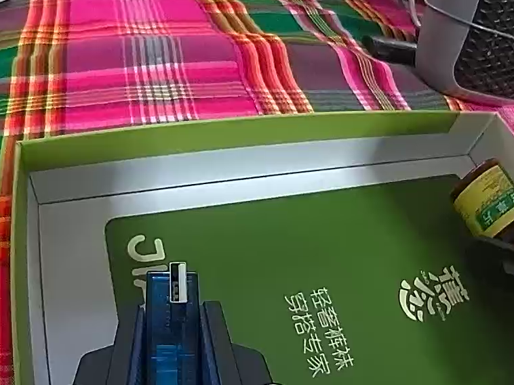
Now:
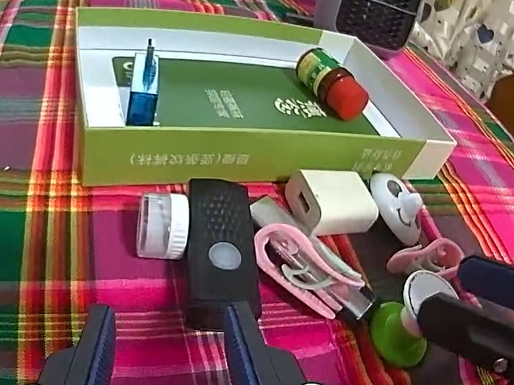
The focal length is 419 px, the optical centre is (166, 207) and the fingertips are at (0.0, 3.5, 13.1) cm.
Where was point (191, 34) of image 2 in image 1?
[249, 152]
